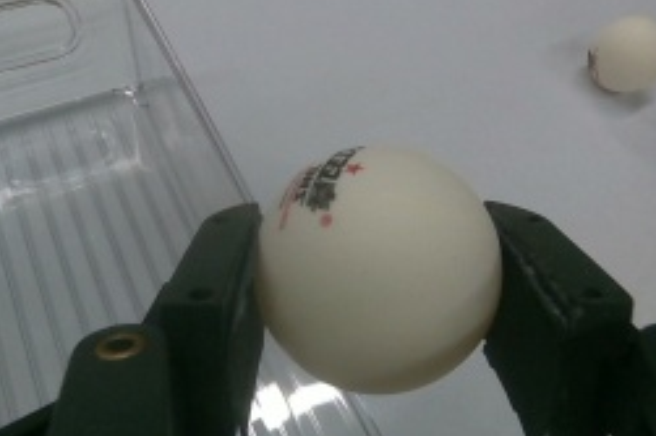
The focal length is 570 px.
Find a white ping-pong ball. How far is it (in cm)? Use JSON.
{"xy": [380, 246], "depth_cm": 6.8}
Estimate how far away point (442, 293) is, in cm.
7.0
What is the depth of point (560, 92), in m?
0.31
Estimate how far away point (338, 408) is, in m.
0.21
